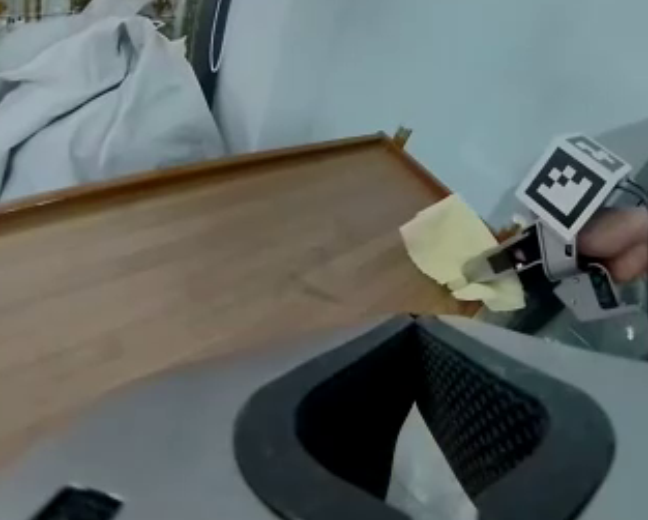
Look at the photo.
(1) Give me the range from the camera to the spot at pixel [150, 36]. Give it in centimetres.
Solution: 39.3
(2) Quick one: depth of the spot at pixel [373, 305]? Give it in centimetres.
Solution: 30.4
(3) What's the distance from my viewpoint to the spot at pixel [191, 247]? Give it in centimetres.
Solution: 29.0
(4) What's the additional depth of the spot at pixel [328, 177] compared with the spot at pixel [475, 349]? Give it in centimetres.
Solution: 30.8
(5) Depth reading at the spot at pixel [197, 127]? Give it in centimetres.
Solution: 45.9
